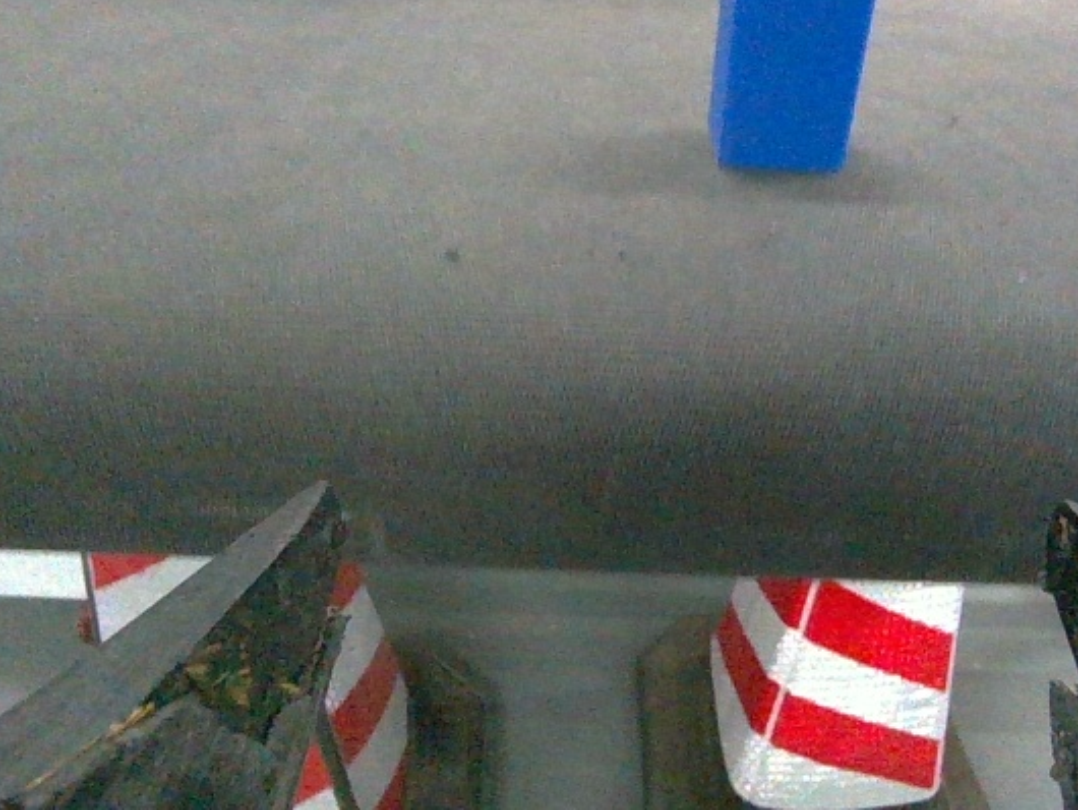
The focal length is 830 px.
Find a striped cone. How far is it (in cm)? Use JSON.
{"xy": [830, 672], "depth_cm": 70.9}
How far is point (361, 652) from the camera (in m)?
0.701
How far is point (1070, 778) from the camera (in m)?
0.088
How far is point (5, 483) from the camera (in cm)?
20.6
